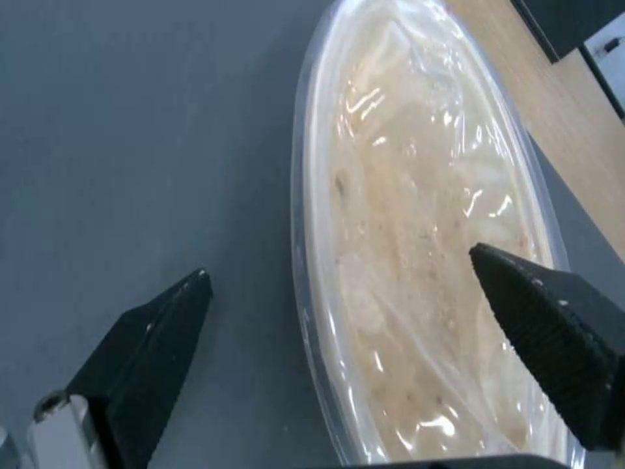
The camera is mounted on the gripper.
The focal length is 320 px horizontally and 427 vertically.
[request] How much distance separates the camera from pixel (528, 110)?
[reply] 37.2 centimetres
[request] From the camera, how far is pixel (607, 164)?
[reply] 46.6 centimetres
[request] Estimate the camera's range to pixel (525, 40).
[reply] 41.0 centimetres
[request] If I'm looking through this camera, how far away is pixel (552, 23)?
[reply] 41.3 centimetres
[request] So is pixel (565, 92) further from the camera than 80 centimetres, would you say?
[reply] No
